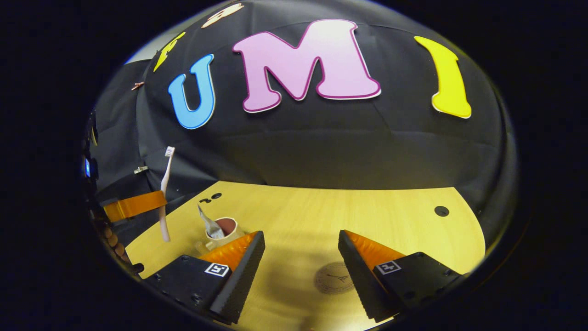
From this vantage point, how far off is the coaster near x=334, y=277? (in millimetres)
about 199 millimetres
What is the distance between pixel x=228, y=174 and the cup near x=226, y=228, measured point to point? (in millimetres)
about 405 millimetres
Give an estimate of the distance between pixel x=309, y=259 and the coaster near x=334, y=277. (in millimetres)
about 73 millimetres
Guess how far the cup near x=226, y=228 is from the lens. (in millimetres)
about 289 millimetres
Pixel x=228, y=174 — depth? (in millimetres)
about 641 millimetres
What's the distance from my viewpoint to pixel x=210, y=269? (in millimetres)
about 61 millimetres
